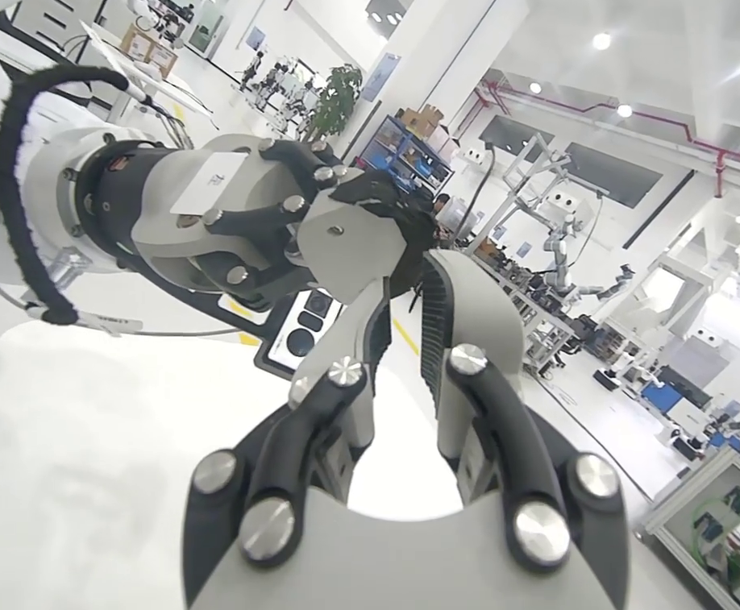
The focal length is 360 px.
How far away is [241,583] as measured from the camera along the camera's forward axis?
0.058 meters

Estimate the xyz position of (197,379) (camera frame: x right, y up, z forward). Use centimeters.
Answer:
(-20.7, -8.8, 47.5)

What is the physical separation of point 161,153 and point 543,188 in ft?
16.296

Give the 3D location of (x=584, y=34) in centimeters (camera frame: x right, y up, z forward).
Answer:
(344.1, 434.1, 504.3)

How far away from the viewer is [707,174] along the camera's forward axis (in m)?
5.060

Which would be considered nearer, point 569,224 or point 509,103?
point 569,224

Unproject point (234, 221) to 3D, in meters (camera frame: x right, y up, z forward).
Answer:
(-0.051, 0.033, 0.140)

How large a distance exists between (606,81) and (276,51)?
5.785 m

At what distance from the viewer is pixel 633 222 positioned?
564.2 cm

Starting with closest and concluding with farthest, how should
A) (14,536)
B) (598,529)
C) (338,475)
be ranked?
(598,529) < (338,475) < (14,536)

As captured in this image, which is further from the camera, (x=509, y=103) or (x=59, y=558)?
(x=509, y=103)

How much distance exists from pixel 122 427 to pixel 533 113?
804.9cm

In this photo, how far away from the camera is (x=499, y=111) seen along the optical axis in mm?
6705

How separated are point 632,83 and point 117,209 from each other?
7538 millimetres

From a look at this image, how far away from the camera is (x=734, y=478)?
2265mm

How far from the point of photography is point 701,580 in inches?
86.92

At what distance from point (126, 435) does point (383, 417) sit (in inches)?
14.97

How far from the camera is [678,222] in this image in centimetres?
540.2

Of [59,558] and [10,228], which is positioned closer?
[10,228]

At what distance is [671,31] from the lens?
13.445ft

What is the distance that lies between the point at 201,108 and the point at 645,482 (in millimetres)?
5047

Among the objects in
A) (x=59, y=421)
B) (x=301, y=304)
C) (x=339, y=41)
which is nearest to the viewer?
(x=301, y=304)

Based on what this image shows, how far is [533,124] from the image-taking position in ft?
21.287
